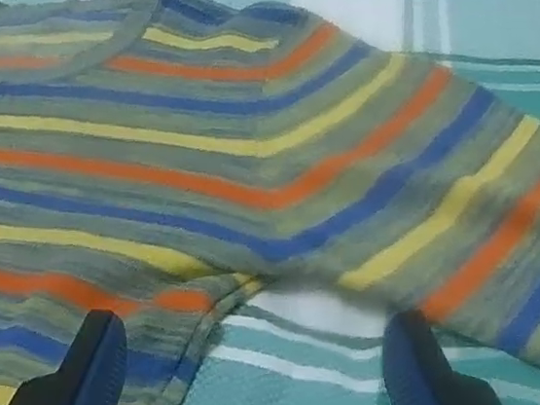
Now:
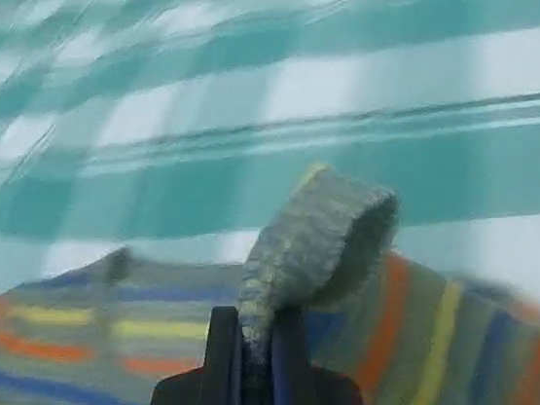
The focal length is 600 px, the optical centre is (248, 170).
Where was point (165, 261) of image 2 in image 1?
[20, 3]
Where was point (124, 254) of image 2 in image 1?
out of view
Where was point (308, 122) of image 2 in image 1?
out of view
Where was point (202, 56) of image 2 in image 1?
out of view
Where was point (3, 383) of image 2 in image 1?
out of view
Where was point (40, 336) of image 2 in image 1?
out of view
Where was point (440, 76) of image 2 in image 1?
out of view
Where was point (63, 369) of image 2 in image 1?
out of view
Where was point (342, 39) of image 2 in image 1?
out of view
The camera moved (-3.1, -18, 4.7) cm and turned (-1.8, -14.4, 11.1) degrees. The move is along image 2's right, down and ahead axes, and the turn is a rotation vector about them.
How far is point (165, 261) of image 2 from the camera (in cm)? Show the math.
Match in image 1: (20, 3)
Lens distortion: too large to triangulate
Estimated depth ≈ 40.8 cm
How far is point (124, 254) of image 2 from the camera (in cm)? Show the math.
Match in image 1: out of view, so can't triangulate
Estimated depth ≈ 42.2 cm
